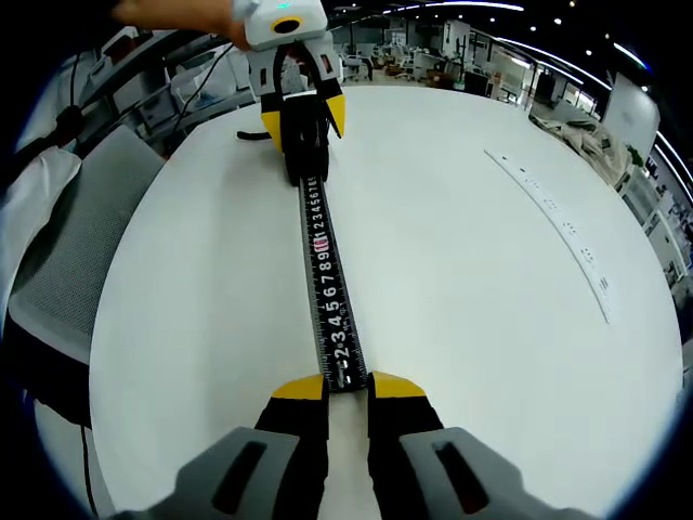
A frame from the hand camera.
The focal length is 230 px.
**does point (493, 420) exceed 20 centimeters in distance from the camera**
no

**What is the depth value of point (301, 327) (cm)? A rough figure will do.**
15 centimeters

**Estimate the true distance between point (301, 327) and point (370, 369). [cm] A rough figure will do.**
5 centimeters

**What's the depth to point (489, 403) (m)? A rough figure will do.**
0.11 meters

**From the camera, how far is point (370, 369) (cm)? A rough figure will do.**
13 centimeters

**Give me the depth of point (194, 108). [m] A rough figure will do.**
0.71 meters

